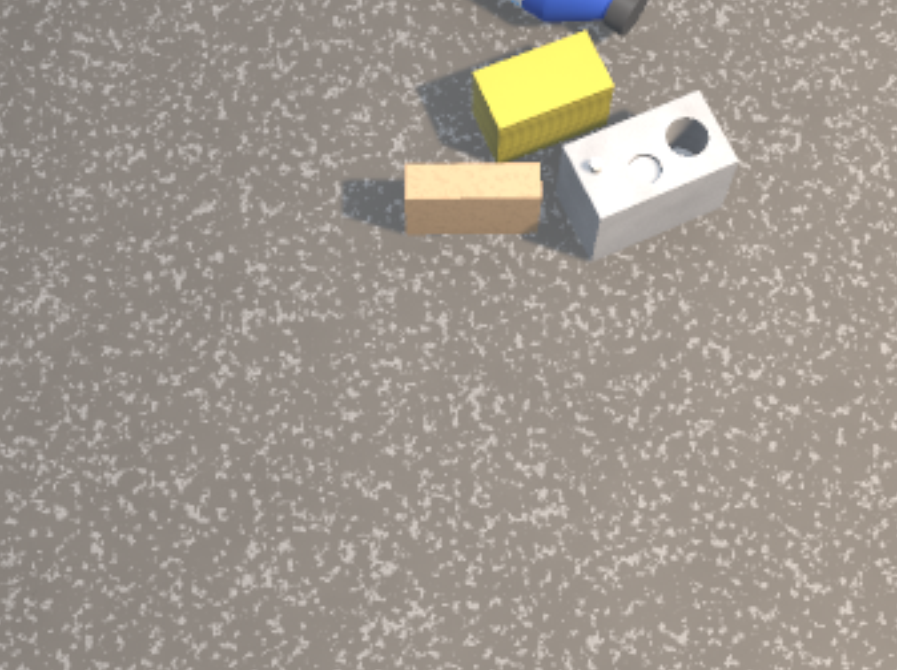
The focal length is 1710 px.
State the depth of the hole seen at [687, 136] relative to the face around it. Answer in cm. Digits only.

4

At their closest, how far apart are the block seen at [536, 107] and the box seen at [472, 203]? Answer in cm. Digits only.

2

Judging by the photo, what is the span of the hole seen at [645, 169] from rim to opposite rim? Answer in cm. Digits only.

2

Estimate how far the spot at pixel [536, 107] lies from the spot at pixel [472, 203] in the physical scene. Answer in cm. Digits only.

7

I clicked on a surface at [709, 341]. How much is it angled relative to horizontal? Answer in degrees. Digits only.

0

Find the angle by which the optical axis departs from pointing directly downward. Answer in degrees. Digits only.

18

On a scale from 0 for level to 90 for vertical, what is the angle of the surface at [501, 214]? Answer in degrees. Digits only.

90

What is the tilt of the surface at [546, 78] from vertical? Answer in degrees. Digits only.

90

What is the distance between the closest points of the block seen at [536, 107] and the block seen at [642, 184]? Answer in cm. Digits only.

3

